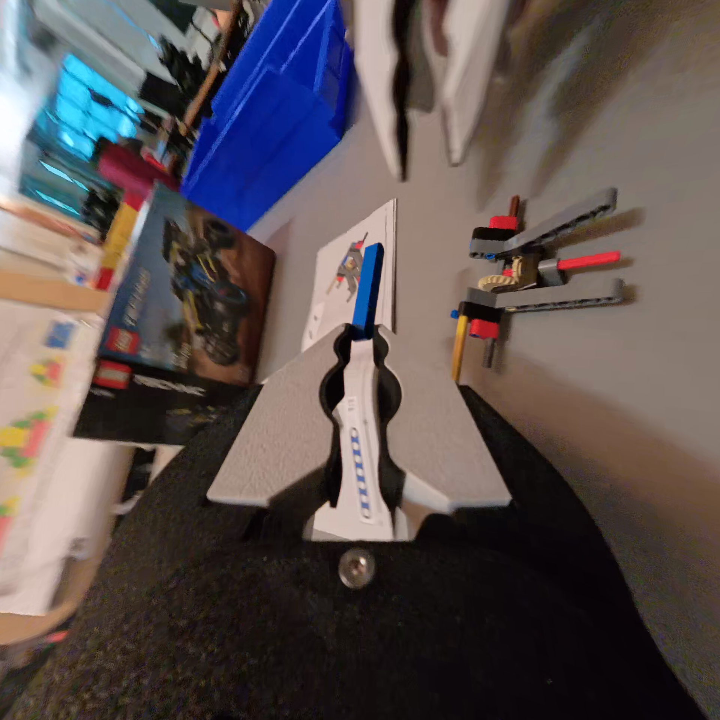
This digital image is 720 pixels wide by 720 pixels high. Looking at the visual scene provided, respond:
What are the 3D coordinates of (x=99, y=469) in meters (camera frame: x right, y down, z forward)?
(-0.260, 0.109, 0.301)

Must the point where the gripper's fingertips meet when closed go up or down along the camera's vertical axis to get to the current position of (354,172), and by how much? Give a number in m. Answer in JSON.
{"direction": "up", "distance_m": 0.190}

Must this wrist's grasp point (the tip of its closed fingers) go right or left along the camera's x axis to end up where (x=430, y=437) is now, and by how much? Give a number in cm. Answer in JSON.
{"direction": "right", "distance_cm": 1.8}

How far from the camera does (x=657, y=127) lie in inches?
5.70

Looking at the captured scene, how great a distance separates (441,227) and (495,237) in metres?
0.060

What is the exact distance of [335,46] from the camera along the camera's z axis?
1.194ft

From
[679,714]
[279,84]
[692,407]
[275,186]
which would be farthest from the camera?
[275,186]

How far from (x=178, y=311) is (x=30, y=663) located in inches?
66.44

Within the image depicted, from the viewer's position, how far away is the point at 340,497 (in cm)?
20.8

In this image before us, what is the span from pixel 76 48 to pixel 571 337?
792.6 cm

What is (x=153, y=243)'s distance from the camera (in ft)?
0.978

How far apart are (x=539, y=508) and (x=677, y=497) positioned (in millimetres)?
90

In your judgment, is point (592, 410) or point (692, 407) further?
point (592, 410)

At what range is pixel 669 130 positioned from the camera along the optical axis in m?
0.141

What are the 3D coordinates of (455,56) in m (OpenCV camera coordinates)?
(0.040, -0.128, 0.127)

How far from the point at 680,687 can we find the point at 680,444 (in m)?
0.102

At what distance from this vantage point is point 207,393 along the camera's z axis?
0.312 metres

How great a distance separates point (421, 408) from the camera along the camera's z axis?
3.46 inches

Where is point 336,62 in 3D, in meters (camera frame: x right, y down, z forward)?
(-0.028, -0.359, 0.364)

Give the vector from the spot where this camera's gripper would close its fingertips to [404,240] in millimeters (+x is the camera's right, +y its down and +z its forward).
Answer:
(36, -82, 93)

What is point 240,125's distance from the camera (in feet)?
1.145

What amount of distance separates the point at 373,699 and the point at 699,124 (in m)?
0.231

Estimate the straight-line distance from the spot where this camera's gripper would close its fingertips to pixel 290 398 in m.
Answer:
0.070

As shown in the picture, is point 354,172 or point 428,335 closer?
point 428,335

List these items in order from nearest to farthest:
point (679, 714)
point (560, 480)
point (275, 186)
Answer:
point (679, 714), point (560, 480), point (275, 186)

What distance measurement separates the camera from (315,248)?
0.343 metres

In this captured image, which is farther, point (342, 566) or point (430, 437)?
point (430, 437)
